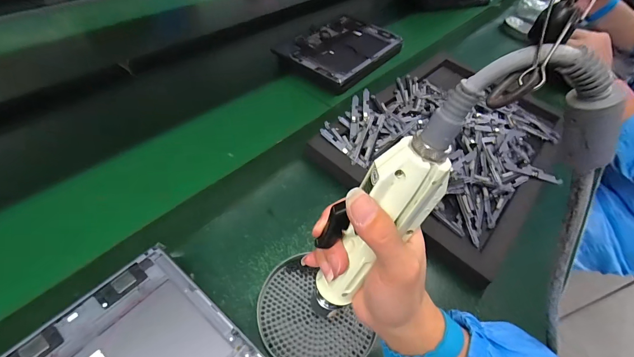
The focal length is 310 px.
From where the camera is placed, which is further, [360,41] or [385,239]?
[360,41]

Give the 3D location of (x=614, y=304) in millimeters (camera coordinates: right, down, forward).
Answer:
(1032, 438, 1101)

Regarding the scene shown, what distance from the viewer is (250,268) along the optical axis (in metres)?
0.334

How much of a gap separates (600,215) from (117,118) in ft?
3.077

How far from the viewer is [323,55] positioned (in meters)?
0.610

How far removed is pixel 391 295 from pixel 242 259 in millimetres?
198

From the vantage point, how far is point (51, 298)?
30.0 centimetres

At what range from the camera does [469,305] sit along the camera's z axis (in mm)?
342

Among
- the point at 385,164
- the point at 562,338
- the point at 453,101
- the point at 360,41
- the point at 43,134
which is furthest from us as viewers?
the point at 562,338

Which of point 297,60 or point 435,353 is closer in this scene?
point 435,353

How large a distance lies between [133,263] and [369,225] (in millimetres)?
239

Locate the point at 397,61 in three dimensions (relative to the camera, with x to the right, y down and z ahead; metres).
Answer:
(0.167, -0.243, 0.654)

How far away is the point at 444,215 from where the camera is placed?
15.43 inches

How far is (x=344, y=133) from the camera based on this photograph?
441 millimetres

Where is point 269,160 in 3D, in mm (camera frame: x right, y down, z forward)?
(-65, -24, 426)

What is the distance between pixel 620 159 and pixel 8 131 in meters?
0.945

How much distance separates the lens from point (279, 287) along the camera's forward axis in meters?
0.316

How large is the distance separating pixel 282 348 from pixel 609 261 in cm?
72.8

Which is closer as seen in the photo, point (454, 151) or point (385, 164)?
point (385, 164)

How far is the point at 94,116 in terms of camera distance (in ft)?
1.796

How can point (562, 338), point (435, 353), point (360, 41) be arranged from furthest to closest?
1. point (562, 338)
2. point (360, 41)
3. point (435, 353)

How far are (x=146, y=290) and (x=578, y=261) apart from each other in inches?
32.60

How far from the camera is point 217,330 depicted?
0.267m
